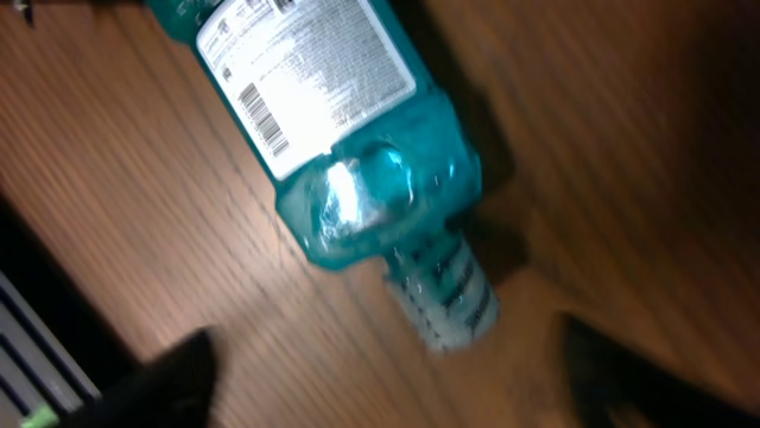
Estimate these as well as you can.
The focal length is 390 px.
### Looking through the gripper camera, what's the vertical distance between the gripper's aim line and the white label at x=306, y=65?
up 63 millimeters

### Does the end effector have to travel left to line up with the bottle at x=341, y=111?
yes

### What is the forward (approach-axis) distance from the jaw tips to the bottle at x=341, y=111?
45 millimeters

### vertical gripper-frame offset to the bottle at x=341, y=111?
up 51 millimeters

